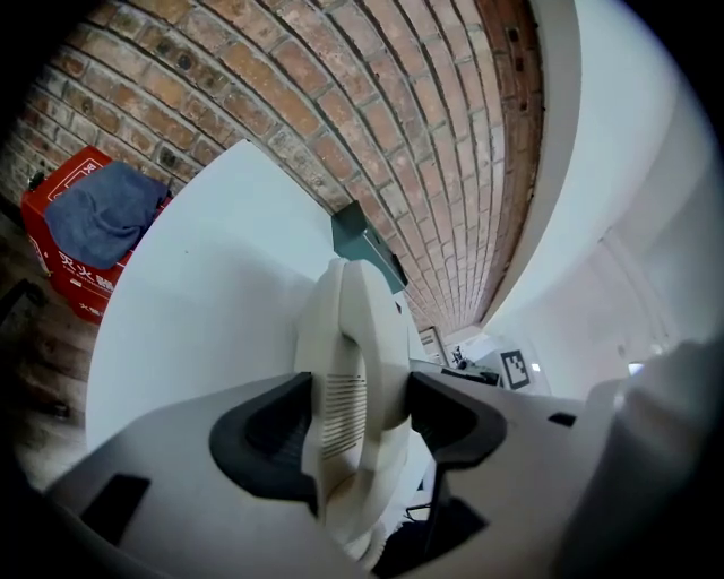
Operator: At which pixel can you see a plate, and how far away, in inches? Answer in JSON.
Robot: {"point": null, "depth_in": null}
